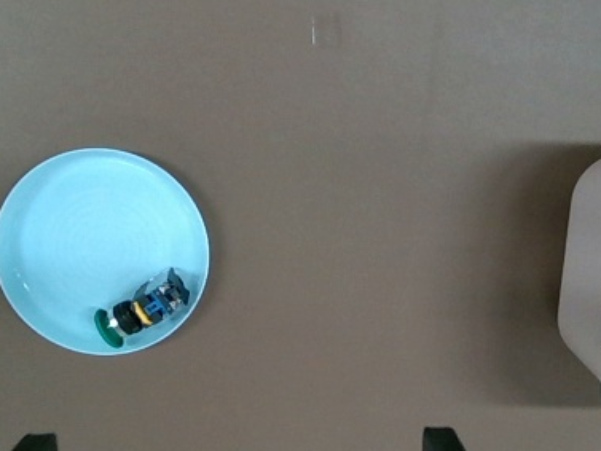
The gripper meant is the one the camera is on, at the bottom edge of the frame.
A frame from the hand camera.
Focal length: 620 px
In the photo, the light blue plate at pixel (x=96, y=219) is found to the left of the gripper.
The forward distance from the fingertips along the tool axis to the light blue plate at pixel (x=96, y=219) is 38.5cm.
